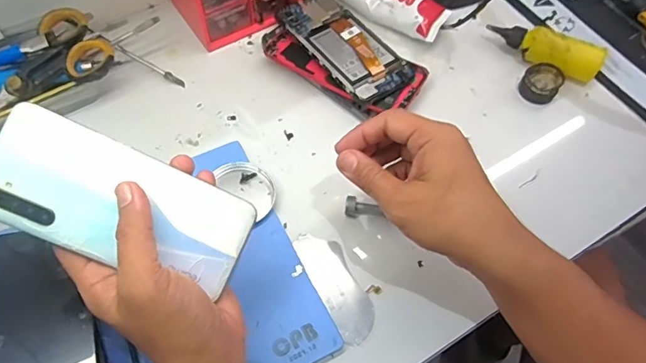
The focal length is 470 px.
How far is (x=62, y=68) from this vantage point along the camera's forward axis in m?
0.437

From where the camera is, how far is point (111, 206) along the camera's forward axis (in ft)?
0.971

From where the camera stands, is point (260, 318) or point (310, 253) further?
point (310, 253)

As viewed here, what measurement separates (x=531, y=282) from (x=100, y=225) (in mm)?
282

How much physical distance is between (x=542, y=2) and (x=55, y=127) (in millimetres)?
549

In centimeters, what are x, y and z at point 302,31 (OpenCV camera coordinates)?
(-2.2, -15.9, 51.7)

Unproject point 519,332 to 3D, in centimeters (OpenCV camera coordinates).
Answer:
(14.8, 11.4, 35.1)

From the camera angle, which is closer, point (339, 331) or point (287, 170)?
point (339, 331)

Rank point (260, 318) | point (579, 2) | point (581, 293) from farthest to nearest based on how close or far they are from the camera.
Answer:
point (579, 2), point (260, 318), point (581, 293)

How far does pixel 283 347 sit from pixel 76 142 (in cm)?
20.8

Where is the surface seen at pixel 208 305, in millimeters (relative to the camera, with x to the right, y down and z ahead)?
(-70, 76, 284)

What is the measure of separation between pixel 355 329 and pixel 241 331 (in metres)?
0.108

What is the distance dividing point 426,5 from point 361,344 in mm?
372

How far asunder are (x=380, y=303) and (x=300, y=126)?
0.195 meters

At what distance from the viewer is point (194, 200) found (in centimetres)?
30.9

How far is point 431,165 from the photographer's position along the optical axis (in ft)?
1.046

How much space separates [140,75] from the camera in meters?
0.501

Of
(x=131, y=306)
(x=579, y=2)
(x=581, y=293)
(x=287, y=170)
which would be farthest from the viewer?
(x=579, y=2)

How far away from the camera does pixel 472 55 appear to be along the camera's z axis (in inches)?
21.19

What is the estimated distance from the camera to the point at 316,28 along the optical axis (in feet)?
1.706

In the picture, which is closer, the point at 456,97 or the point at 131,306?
the point at 131,306

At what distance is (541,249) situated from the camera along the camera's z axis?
320 mm

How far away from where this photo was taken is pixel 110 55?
0.446 m
